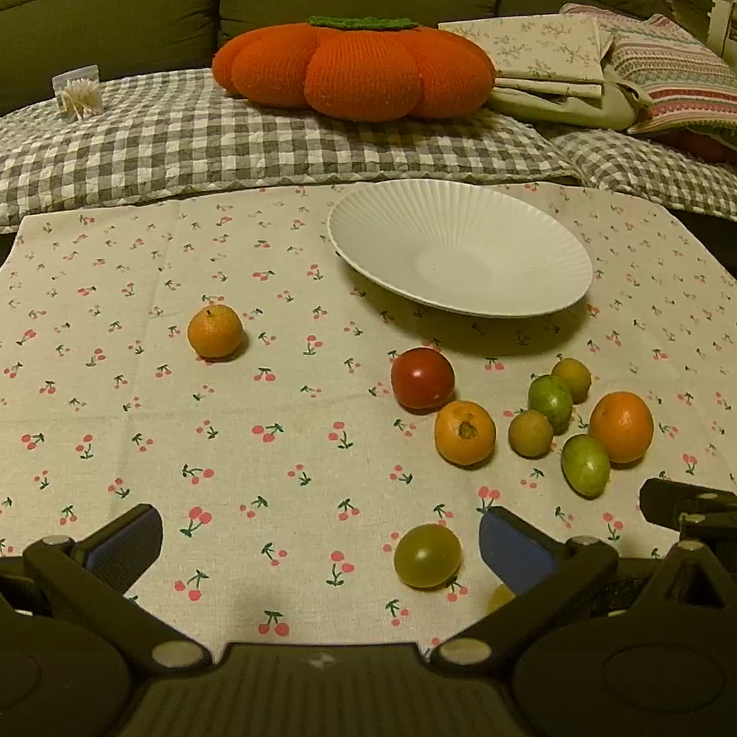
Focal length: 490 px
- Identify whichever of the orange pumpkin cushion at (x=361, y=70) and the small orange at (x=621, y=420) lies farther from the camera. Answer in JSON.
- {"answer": "orange pumpkin cushion"}
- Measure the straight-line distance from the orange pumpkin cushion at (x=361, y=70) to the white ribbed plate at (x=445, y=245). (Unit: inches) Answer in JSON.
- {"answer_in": 8.7}
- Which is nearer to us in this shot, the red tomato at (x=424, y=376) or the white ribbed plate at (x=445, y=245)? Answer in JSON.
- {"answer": "red tomato"}
